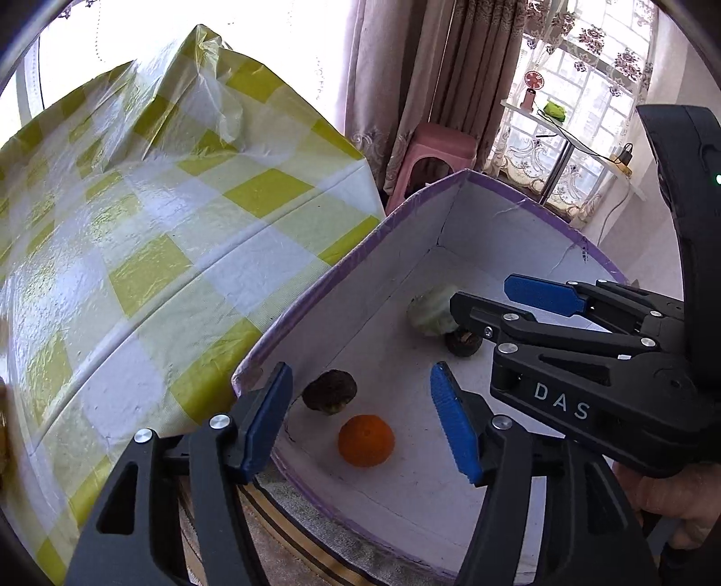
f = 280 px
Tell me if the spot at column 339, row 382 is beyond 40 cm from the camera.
Nope
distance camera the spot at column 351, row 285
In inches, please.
7.2
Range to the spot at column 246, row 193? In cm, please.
20.1
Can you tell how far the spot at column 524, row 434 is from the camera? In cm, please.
6.2
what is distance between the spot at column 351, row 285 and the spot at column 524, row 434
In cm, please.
14.0
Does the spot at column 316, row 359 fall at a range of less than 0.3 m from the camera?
Yep
